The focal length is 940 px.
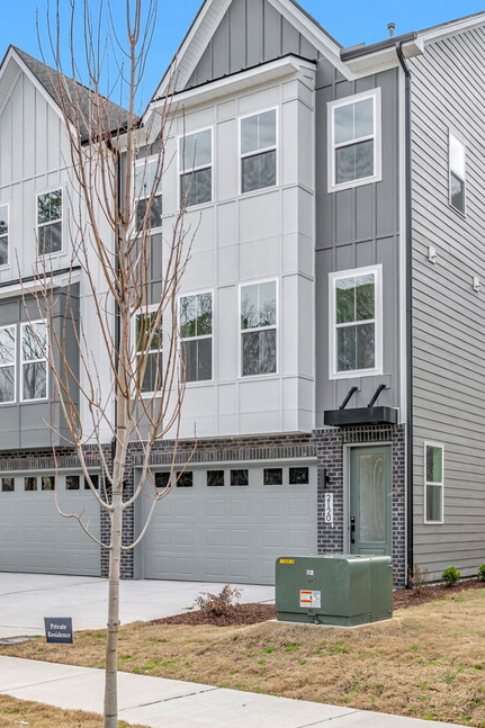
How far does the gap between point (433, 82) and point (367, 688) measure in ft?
40.6

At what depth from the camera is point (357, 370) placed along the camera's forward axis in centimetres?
1588

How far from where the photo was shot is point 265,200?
1686cm

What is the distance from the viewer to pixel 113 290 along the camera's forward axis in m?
4.94

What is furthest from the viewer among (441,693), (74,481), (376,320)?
(74,481)

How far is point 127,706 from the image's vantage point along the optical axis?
7.31 m

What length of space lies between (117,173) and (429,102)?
12879mm

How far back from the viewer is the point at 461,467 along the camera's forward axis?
1707cm

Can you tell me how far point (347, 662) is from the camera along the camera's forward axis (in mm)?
8618

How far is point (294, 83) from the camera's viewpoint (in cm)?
1672

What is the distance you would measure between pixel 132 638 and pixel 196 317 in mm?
8069

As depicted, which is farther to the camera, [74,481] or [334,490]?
[74,481]

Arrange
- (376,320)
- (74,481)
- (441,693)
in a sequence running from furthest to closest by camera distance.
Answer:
1. (74,481)
2. (376,320)
3. (441,693)

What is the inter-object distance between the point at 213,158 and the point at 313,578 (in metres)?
9.93

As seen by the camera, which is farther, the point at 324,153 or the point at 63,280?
the point at 63,280

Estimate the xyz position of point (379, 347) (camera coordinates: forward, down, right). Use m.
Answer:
(15.60, -0.27, 2.26)

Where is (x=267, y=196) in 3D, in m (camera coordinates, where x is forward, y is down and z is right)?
(16.82, -2.93, 0.44)

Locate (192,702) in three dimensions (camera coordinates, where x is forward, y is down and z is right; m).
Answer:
(7.45, 2.73, -0.40)

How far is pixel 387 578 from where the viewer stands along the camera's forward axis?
10494 millimetres

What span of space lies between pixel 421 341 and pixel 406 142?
328cm

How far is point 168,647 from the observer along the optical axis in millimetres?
9952

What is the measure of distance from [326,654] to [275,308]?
8391 mm

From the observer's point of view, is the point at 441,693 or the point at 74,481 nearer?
the point at 441,693
